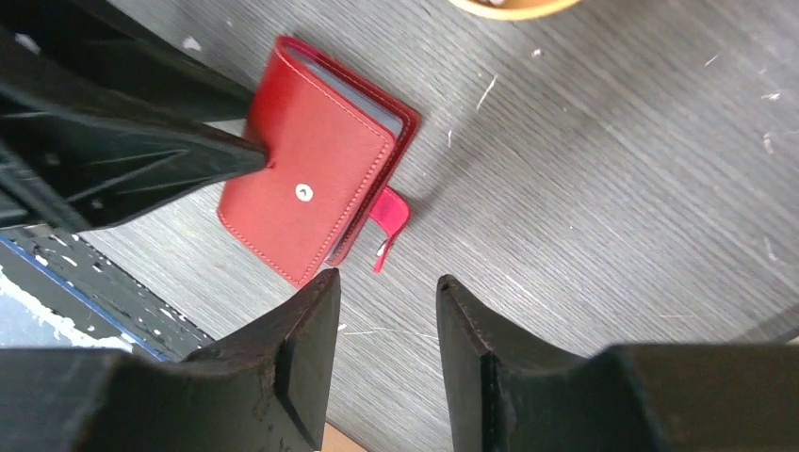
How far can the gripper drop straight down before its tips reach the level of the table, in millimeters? 72
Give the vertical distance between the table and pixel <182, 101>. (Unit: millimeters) 27
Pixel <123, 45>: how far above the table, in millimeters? 48
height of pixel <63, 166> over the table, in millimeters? 85
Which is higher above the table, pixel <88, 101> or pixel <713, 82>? pixel <88, 101>
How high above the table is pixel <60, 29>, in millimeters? 62
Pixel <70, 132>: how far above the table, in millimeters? 85
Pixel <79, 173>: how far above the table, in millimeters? 81
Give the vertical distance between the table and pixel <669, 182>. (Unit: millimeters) 0
